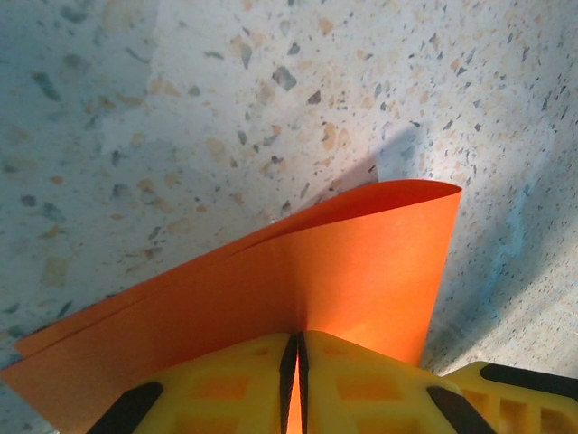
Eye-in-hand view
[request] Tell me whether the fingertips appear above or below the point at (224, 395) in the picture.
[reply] above
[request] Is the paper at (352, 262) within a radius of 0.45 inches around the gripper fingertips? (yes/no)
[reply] no
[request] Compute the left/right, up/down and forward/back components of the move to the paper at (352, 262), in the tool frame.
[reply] right 0.6 inches, up 0.9 inches and forward 0.2 inches
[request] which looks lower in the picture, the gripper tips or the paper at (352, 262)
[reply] the gripper tips
